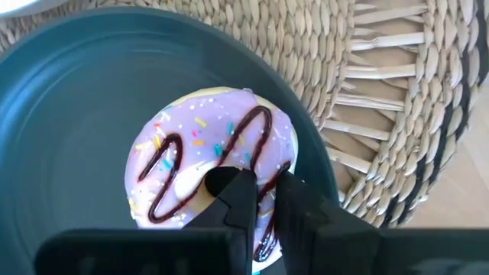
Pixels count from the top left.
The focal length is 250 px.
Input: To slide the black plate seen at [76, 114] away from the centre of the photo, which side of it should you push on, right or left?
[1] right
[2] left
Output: [1] right
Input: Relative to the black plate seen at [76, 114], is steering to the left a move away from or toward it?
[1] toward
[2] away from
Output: [1] toward
